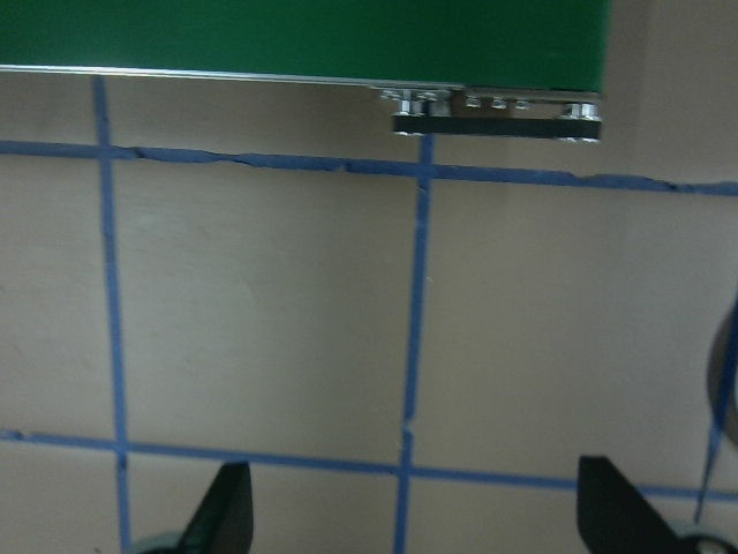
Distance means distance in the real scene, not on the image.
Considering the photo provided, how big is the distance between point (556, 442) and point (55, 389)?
1.361 ft

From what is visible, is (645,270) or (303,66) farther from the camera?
(645,270)

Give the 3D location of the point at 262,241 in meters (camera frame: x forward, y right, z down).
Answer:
(0.408, -0.085, -0.026)

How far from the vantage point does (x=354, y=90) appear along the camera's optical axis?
1.253 ft

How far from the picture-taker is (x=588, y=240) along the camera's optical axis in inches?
15.58

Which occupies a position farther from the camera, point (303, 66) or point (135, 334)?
point (135, 334)

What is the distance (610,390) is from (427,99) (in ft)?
0.873

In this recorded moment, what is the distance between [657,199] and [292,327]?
11.40 inches

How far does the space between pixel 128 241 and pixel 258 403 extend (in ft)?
0.538

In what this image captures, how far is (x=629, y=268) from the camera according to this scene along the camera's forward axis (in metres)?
0.399

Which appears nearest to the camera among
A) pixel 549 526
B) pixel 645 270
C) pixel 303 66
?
pixel 303 66

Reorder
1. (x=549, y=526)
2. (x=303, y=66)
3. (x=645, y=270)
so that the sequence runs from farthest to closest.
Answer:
(x=549, y=526) > (x=645, y=270) > (x=303, y=66)

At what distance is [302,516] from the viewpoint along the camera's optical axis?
0.457 metres

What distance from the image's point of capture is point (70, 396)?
1.457ft

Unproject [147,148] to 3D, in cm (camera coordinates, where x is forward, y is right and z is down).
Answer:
(39.8, -16.9, -9.6)

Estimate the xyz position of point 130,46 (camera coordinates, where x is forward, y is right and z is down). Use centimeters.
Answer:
(31.0, -14.2, -13.4)

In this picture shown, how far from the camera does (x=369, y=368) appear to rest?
42.6cm

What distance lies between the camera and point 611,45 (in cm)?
36.7

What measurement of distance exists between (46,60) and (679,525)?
0.575 metres

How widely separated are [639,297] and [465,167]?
16.5cm

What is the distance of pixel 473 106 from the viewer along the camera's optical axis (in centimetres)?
34.6

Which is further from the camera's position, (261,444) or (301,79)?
(261,444)

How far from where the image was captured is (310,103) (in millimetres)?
385
